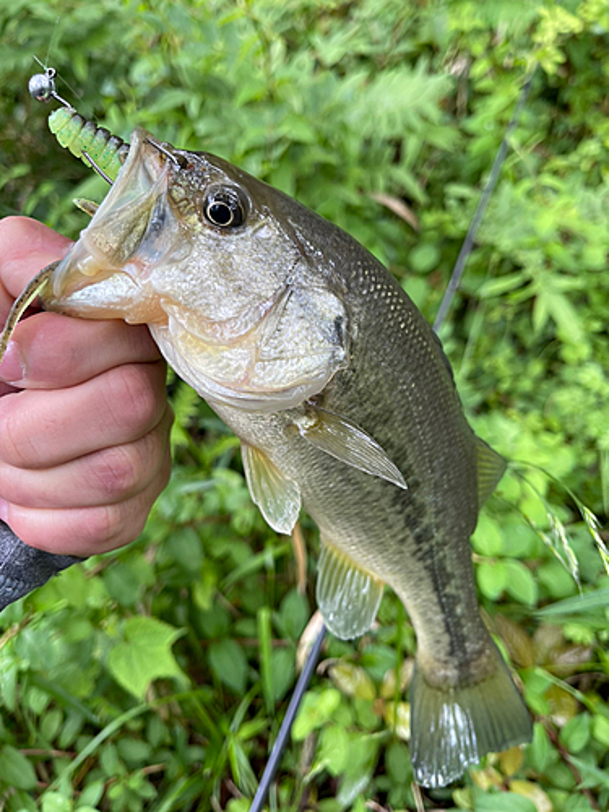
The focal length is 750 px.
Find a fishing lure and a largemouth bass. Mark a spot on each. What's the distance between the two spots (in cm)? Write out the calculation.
Fishing lure: at (80, 130), depth ≈ 22.3 cm
Largemouth bass: at (315, 413), depth ≈ 27.3 cm
Offset across the image ≈ 11.0 cm
Depth offset = 27.3 - 22.3 = 5.0 cm
Distance = sqrt(offset across the image^2 + depth offset^2) = sqrt(11.0^2 + 5.0^2) = 12.1 cm
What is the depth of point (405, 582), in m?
0.345
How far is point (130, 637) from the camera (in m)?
0.336
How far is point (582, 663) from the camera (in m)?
0.405
